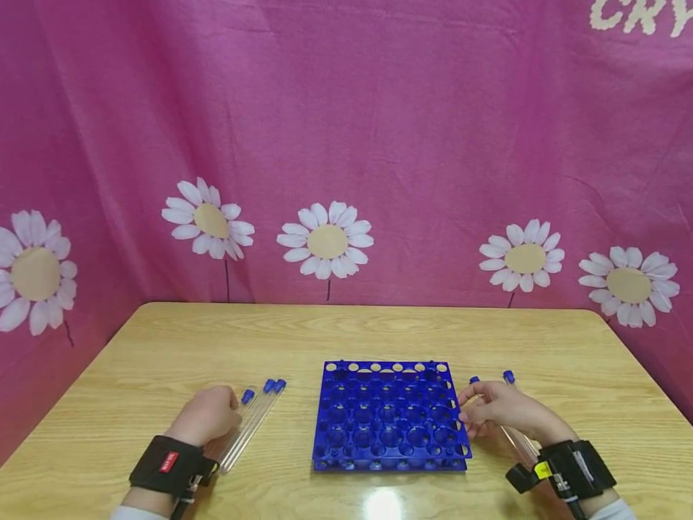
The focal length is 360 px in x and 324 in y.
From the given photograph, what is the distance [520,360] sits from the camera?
650mm

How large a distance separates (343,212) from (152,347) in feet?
1.462

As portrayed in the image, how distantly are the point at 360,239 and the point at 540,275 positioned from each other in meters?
0.381

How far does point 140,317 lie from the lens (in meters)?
0.757

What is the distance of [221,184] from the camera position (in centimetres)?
63.5

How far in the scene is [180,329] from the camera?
73.0 cm

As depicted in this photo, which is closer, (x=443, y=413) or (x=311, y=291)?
(x=443, y=413)

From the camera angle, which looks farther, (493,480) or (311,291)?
(311,291)

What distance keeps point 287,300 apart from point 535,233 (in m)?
0.529

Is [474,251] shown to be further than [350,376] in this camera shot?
Yes

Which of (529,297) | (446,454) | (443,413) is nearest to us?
(446,454)

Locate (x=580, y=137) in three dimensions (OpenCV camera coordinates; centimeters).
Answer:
(40.1, -23.3, 59.2)

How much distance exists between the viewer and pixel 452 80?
547 millimetres

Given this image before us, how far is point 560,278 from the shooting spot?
74.2 cm

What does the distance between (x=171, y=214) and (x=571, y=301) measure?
842mm

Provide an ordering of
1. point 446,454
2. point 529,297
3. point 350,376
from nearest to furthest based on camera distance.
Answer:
point 446,454
point 350,376
point 529,297

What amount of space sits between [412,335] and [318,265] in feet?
0.808

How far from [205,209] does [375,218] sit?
1.059 feet

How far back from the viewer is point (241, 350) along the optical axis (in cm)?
67.8

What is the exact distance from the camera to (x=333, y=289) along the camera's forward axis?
0.783 meters

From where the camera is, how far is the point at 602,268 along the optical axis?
0.699 m

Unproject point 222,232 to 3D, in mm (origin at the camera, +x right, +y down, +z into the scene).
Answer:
(-242, -59, 726)

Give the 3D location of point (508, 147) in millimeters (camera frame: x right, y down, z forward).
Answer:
(268, -207, 581)
